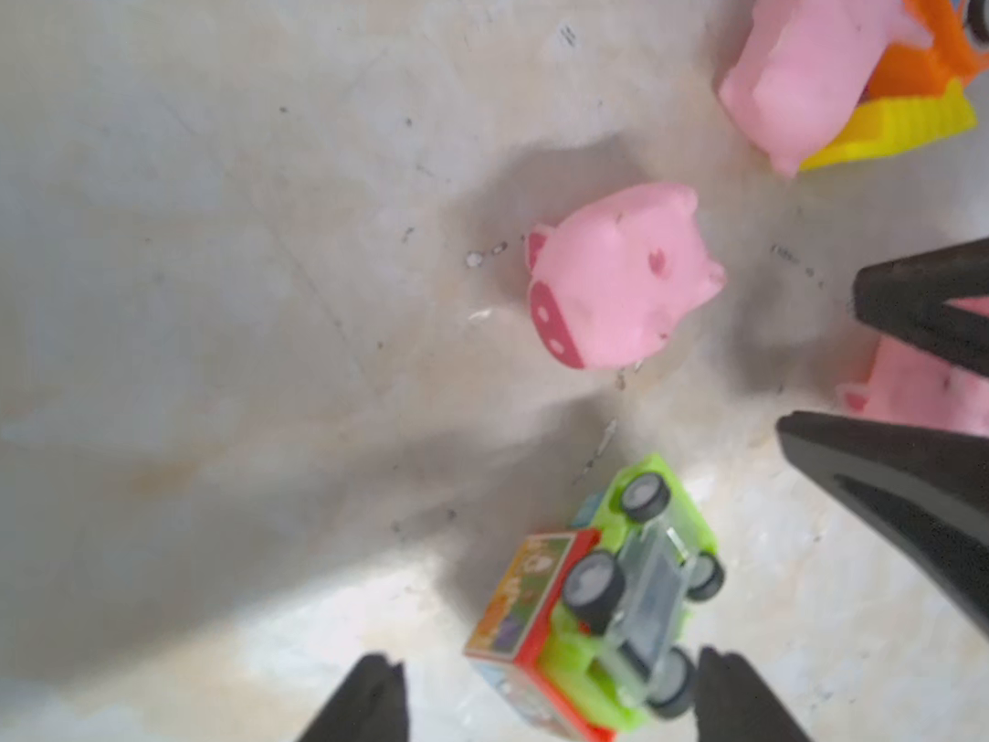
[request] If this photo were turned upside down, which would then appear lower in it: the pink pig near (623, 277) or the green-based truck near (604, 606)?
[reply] The pink pig
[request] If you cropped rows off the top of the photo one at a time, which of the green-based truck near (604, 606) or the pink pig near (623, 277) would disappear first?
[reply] The pink pig
